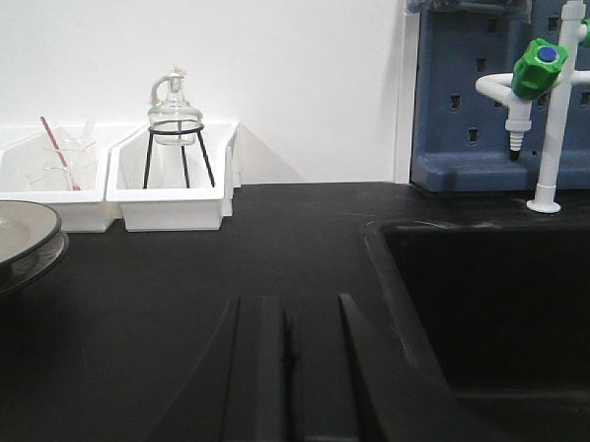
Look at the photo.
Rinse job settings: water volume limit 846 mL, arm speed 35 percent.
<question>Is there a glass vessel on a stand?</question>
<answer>Yes, in a white tray.</answer>
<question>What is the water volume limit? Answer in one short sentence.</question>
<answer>The water volume limit is 846 mL.</answer>
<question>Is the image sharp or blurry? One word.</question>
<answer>Sharp</answer>
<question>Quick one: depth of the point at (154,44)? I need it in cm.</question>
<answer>It's roughly 79 centimetres from the lens.</answer>
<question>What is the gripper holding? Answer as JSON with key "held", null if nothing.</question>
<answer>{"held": null}</answer>
